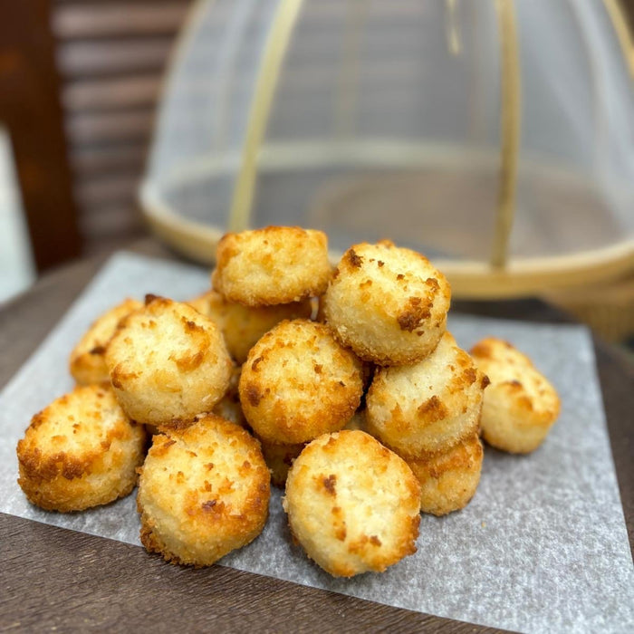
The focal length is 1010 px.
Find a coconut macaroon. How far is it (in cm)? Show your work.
Position in the image: (202, 493)
Edges: (171, 561), (233, 424)
Span in the image = √((233 − 171)² + (561 − 424)²) = 150 px
Real span ≈ 4.7 cm
Distance = focal length × real span ÷ span in the image = 1010 × 4.7 ÷ 150 = 31.6 cm
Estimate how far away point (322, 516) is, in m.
0.30
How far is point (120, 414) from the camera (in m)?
0.34
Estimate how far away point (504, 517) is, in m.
0.34
